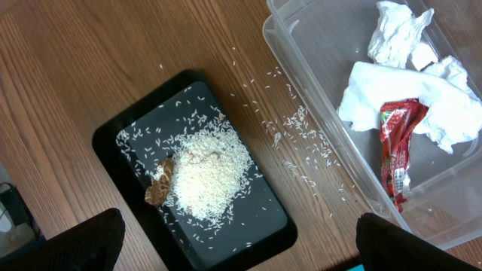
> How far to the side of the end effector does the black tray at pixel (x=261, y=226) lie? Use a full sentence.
The left-right offset of the black tray at pixel (x=261, y=226) with respect to the end effector is 2.9cm to the right.
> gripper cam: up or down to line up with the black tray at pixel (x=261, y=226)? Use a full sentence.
In the wrist camera image, pointing straight at the black tray at pixel (x=261, y=226) requires the gripper to move down.
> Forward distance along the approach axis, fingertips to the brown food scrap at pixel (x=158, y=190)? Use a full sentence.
Measured along the approach axis, the fingertips are short of the brown food scrap at pixel (x=158, y=190) by 20.7cm.
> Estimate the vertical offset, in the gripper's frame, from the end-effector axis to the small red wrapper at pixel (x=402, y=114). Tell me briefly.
You'd move 3.3cm down.
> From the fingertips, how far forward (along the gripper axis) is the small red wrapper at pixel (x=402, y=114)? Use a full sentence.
The axial distance from the jaws to the small red wrapper at pixel (x=402, y=114) is 20.7cm.
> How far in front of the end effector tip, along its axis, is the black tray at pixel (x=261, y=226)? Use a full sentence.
The approach depth from the fingertips to the black tray at pixel (x=261, y=226) is about 19.5cm.
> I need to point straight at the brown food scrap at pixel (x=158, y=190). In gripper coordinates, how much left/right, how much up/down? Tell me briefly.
Go 11.9cm to the left and 15.0cm down.
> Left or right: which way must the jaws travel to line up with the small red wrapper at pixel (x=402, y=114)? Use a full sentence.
To grasp the small red wrapper at pixel (x=402, y=114), the jaws have to slide right.
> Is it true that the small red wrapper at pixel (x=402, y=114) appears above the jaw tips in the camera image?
Yes.
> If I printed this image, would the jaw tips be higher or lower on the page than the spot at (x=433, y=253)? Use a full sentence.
The jaw tips are higher in the image.
